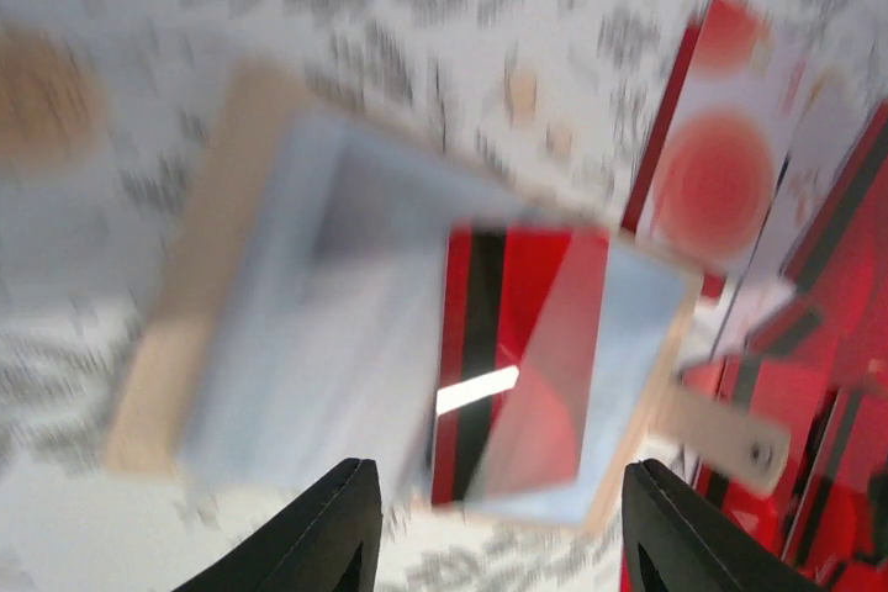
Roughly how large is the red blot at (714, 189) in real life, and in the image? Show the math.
Real size ≈ 5.3 cm
Opposite edges: (705, 259), (725, 108)
Size in pixels = sqrt((725 - 705)^2 + (259 - 108)^2) = 152 px
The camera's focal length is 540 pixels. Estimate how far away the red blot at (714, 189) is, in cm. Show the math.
Depth = focal length * real size / size in pixels = 540 * 5.3 / 152 = 18.8 cm
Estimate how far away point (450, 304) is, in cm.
14.8
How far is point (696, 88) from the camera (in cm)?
17.7
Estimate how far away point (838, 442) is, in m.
0.24
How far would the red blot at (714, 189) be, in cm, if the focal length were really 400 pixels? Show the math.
Depth = focal length * real size / size in pixels = 400 * 5.3 / 152 = 13.9 cm
